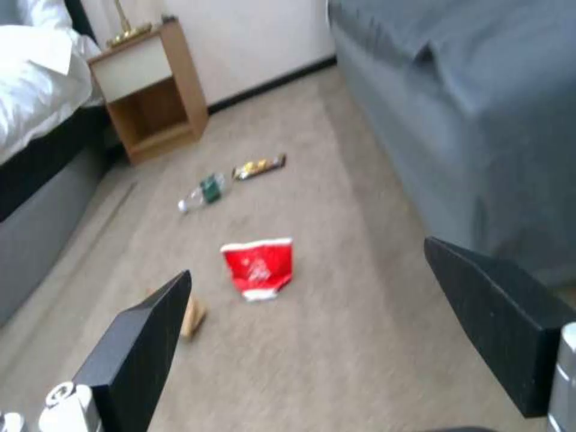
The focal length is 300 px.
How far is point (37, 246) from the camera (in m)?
1.028
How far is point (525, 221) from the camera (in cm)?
34.2
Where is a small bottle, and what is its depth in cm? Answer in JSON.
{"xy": [210, 188], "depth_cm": 100.0}
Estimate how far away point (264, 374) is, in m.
0.524
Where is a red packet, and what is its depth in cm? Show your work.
Position in the image: (261, 264)
Edge pixels: (231, 273), (291, 266)
Size in pixels = √((291 − 231)² + (273 − 266)²) = 60 px
True size ≈ 13.9 cm
Distance = focal length × true size / size in pixels = 300 × 13.9 / 60 = 69.5 cm
